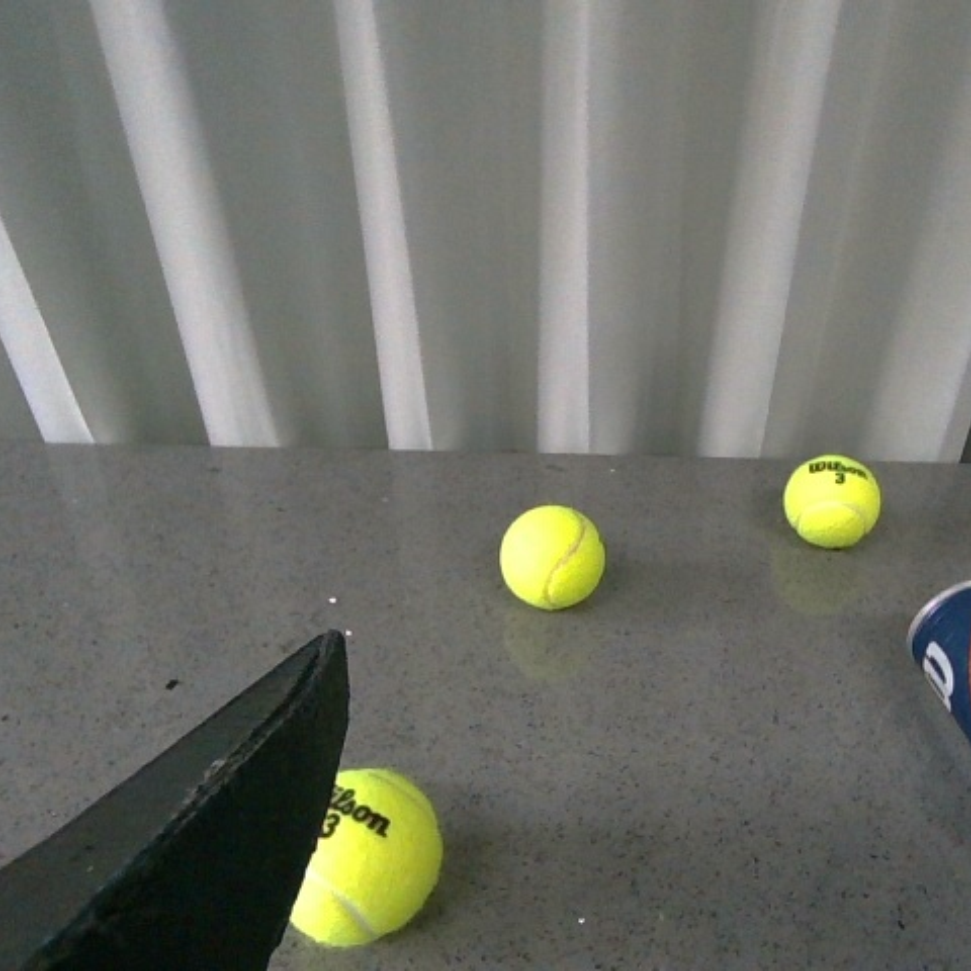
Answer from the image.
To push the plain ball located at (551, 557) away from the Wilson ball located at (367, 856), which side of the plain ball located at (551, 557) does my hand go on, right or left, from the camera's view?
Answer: left
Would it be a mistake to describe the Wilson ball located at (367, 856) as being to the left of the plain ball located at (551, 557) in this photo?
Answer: no
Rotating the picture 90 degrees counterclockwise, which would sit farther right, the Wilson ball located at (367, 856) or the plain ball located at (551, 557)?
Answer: the Wilson ball
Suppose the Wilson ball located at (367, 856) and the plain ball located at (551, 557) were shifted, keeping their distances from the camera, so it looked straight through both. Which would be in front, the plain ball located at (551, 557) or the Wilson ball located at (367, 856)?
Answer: the Wilson ball
